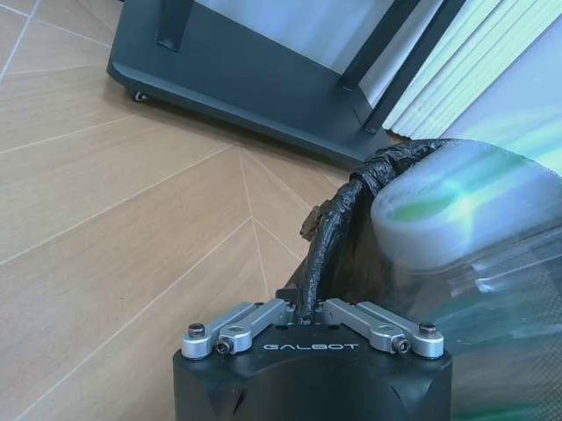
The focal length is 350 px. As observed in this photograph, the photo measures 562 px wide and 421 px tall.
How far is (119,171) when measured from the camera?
487 mm

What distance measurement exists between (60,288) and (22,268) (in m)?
0.04

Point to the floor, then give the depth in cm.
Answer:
(115, 202), 45.0 cm

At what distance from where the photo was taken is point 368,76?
3.290 feet

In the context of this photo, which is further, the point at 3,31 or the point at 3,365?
the point at 3,31

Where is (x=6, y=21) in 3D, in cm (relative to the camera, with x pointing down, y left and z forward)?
(-32.4, 46.2, 57.1)

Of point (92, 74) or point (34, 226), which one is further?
point (92, 74)

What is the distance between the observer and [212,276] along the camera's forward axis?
0.45 m

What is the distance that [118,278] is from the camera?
1.273 feet

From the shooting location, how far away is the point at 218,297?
0.43 meters

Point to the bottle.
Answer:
(457, 238)

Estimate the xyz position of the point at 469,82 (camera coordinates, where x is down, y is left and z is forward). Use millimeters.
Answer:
(-419, -588, 1083)

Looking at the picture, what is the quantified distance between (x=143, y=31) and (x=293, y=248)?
464 mm

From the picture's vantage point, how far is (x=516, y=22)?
0.95 m

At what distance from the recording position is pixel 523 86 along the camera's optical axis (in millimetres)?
1050

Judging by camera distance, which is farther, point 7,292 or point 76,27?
point 76,27

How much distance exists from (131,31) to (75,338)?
506 millimetres

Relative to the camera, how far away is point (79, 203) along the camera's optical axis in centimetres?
42.3

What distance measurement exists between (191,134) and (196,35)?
0.754 feet
